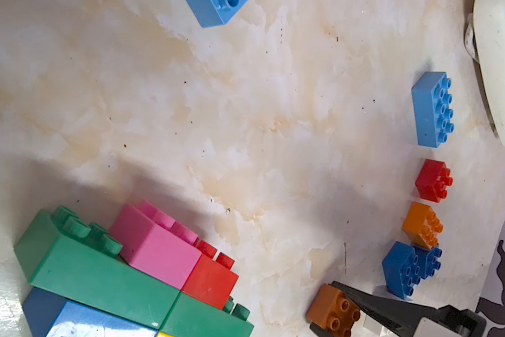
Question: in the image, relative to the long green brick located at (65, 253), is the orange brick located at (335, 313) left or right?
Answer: Right

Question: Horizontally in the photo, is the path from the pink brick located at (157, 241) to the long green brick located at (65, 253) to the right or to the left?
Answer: Left

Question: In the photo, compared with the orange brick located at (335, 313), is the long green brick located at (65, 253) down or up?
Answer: Up

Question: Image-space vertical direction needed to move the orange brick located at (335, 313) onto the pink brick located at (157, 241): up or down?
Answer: Up

